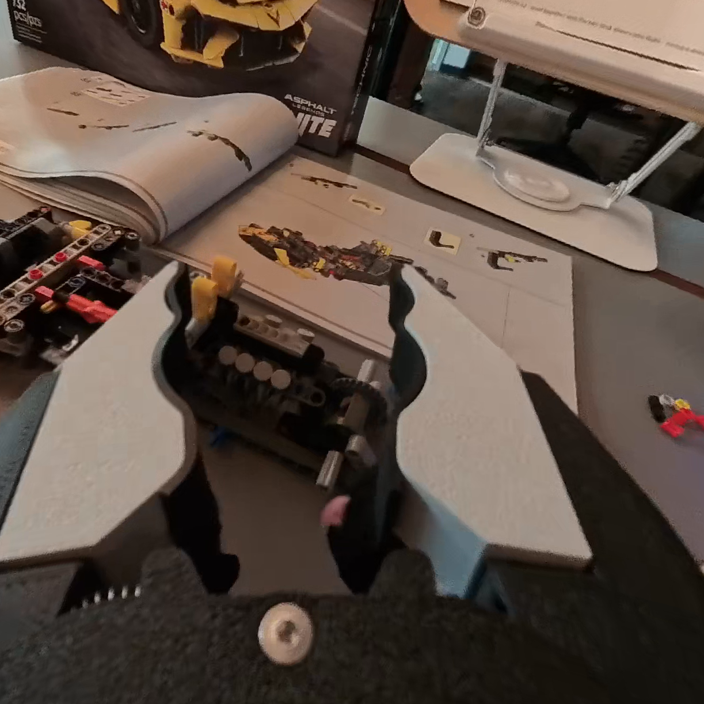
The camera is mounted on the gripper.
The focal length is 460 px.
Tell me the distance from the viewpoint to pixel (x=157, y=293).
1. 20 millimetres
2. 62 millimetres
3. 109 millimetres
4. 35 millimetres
3
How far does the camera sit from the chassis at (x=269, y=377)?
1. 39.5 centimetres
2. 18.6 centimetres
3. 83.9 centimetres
2
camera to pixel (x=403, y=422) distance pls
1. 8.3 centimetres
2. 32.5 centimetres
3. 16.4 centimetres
1
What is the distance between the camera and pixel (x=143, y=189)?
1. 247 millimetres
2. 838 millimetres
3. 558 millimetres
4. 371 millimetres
1
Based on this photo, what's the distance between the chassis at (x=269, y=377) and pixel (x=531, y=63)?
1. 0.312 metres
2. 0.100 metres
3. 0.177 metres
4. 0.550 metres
1
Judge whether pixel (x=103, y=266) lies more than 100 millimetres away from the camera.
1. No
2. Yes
2
